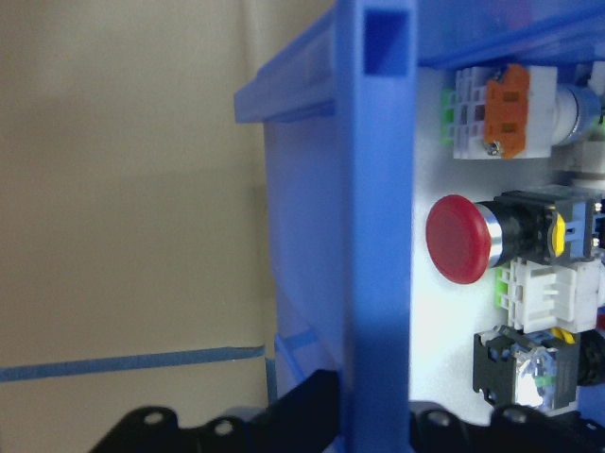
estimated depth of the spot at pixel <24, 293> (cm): 28.1
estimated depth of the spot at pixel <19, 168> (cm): 27.1
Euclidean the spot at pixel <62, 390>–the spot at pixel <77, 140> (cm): 16.7
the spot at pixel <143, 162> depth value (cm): 28.0
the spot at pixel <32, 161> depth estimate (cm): 27.2
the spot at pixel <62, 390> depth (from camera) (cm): 29.4
